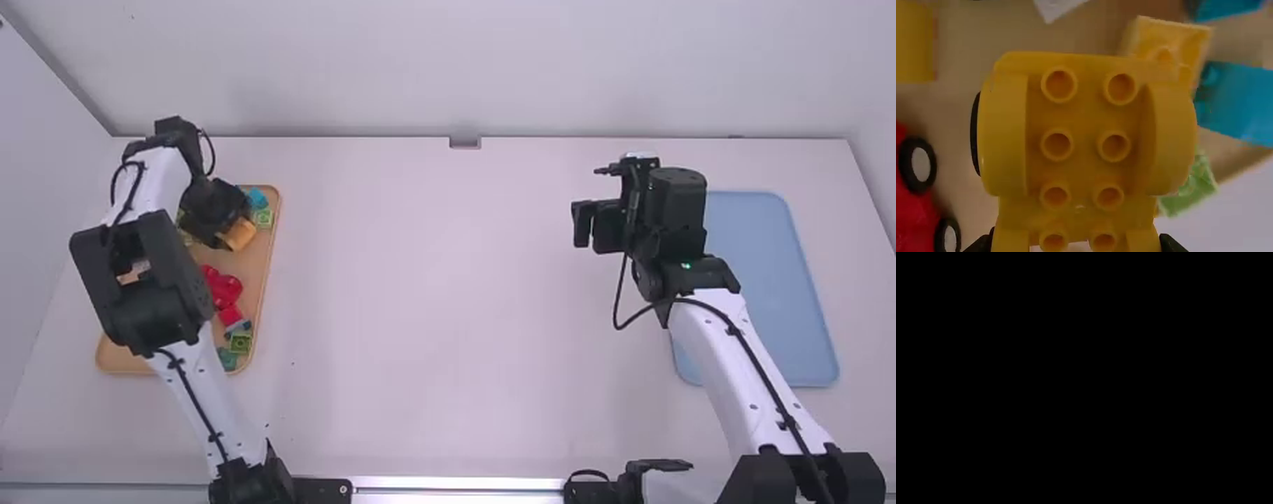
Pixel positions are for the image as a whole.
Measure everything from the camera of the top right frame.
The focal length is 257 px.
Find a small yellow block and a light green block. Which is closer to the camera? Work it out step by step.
Small yellow block: at (1168, 46), depth ≈ 10.6 cm
Light green block: at (1191, 187), depth ≈ 13.6 cm
Depths: 10.6 < 13.6
Closer to the camera: small yellow block
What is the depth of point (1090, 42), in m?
0.122
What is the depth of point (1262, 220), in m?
0.177
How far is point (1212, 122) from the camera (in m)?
0.126
